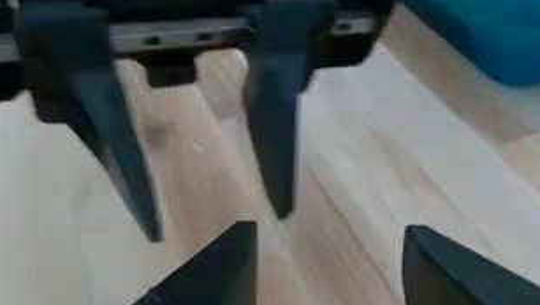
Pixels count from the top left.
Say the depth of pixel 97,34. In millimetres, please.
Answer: 187 mm.
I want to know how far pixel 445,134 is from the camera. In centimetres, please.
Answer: 32.1 cm.
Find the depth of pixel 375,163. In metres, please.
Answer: 0.305 m.
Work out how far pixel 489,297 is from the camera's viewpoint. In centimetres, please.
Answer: 7.4 cm.
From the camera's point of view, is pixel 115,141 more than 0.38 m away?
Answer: No.
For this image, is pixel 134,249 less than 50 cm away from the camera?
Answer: Yes.
